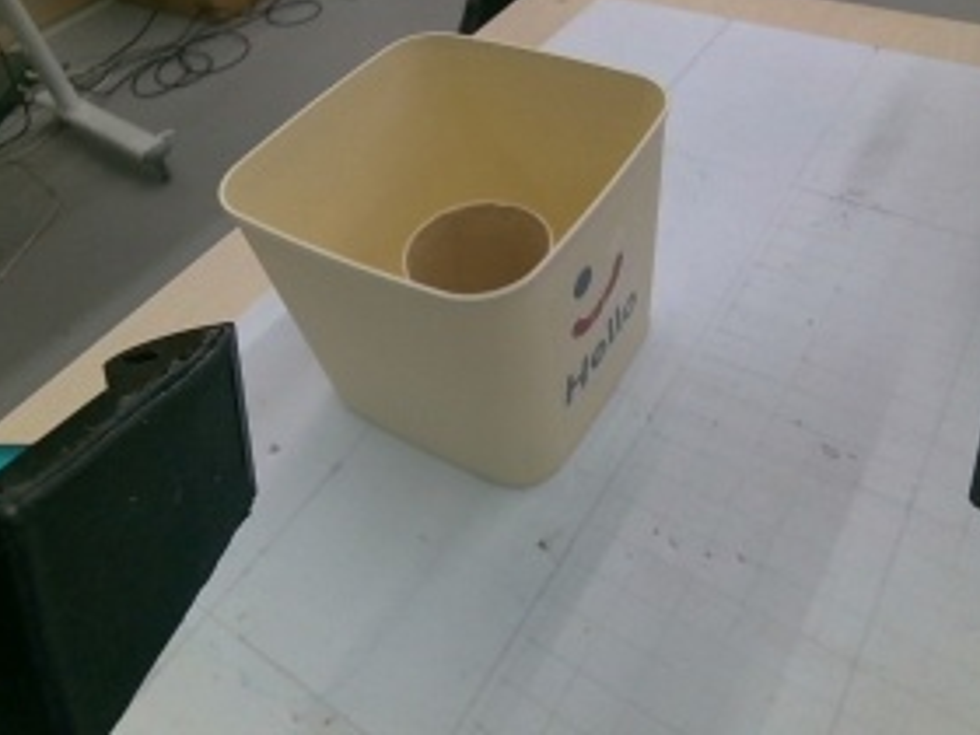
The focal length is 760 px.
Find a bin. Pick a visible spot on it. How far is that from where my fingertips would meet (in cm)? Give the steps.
Where the fingertips would meet: at (600, 365), depth ~ 11.4 cm
Bin: at (516, 250), depth ~ 39.7 cm
Ahead = object depth - fingertip depth = 39.7 - 11.4 = 28.3 cm
Right of the fingertips ~ -2.0 cm
Down from the fingertips ~ -4.1 cm
Straight-line distance = sqrt(ahead**2 + right**2 + down**2) = sqrt(28.3**2 + (-2.0)**2 + (-4.1)**2) = 28.7 cm
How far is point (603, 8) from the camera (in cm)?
70.0
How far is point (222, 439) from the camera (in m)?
0.086
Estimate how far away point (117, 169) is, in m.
1.722
